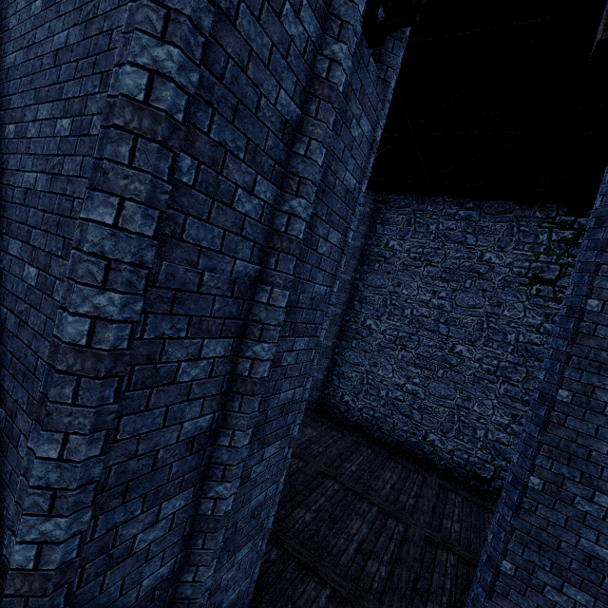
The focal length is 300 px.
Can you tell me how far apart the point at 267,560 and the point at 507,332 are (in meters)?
9.81

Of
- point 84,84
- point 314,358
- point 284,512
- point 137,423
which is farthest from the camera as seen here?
point 284,512

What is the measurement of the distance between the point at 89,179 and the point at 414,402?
12.2m

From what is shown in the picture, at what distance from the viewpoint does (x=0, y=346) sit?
130 inches

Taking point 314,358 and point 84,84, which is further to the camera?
point 314,358

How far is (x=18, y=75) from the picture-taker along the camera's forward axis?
3764 millimetres

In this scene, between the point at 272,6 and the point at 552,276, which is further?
the point at 552,276

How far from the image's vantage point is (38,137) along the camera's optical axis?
328 cm

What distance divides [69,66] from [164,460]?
3905 millimetres

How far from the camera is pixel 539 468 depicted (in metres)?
4.93

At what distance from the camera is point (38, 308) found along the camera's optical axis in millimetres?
2914

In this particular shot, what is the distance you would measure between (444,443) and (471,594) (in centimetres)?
609

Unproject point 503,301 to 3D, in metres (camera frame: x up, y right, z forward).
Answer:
(0.08, 6.95, 10.56)

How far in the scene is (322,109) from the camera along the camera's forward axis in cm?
293

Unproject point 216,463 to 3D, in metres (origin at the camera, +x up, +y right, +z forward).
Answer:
(-1.61, -0.89, 3.07)

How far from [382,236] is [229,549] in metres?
11.7

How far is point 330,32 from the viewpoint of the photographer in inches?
113

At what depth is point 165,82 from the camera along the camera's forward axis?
5.92ft

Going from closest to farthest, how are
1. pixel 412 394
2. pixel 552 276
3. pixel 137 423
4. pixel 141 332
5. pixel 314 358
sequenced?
pixel 141 332 → pixel 137 423 → pixel 314 358 → pixel 552 276 → pixel 412 394

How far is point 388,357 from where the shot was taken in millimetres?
12352

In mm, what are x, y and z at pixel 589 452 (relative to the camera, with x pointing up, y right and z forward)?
(-2277, 4373, 4656)

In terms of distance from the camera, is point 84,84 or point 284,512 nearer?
point 84,84

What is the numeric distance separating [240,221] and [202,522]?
303 cm
